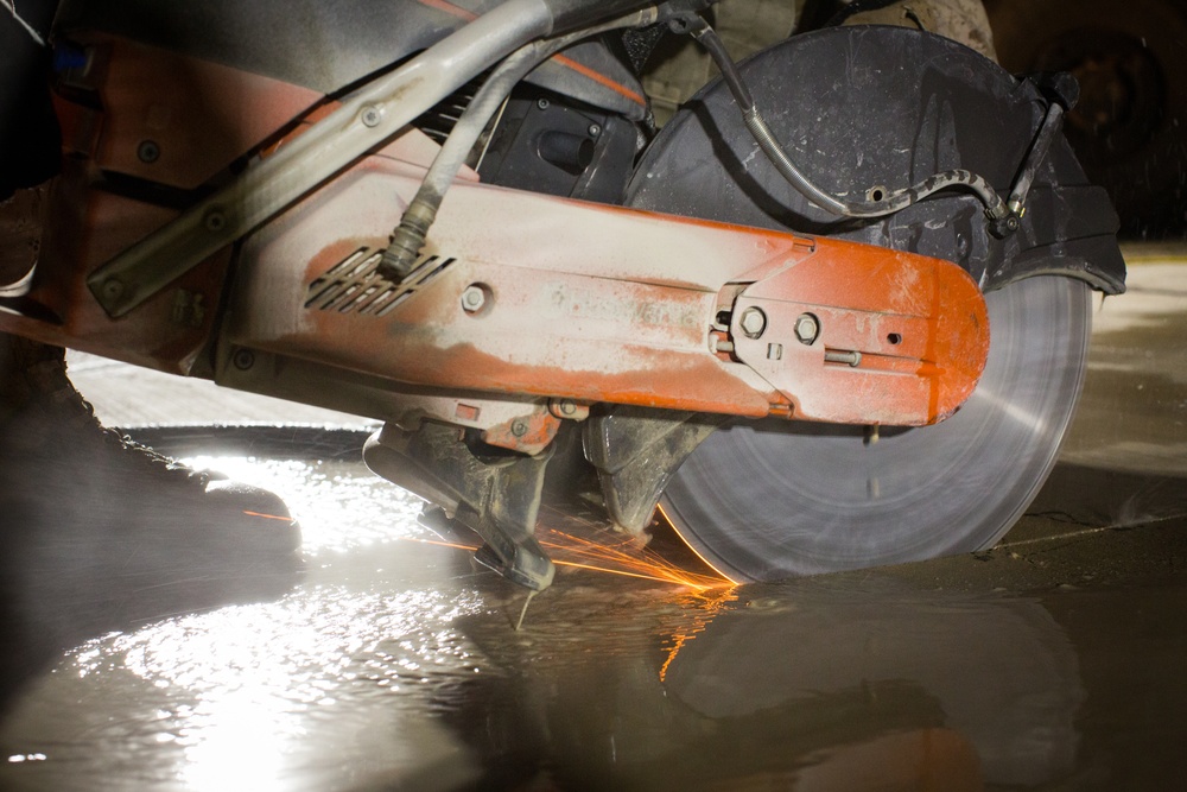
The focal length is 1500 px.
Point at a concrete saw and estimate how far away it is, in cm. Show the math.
Position in the image: (1021, 279)
Opposite edges: (874, 564), (902, 32)
Apparent span = √((902 - 874)² + (564 - 32)²) = 533 px
Physical span ≈ 43.3 cm
Depth = focal length · physical span / apparent span = 1500 · 43.3 / 533 = 121.9 cm
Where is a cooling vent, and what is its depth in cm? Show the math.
Position in the image: (369, 284)
Opposite edges: (306, 297), (452, 263)
Apparent span = √((452 - 306)² + (297 - 263)²) = 150 px
Physical span ≈ 9.9 cm
Depth = focal length · physical span / apparent span = 1500 · 9.9 / 150 = 99.0 cm
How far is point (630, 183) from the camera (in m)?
1.14
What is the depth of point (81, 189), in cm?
96.7
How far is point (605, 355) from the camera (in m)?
1.03
